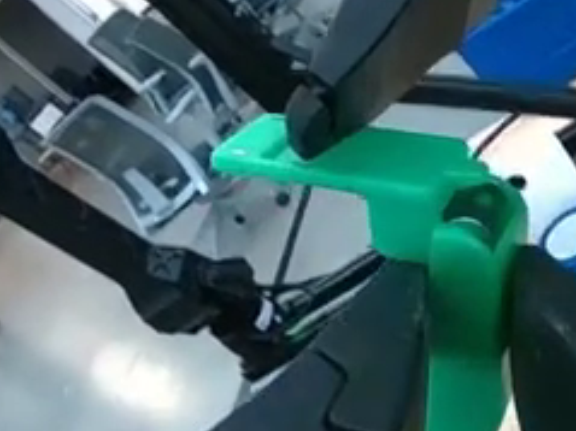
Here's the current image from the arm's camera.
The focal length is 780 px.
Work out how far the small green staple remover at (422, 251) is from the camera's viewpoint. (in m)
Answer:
0.106 m
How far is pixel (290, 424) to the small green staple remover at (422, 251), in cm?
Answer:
4.9 cm
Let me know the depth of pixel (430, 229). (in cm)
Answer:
10.5 cm
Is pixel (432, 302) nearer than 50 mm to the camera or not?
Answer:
nope
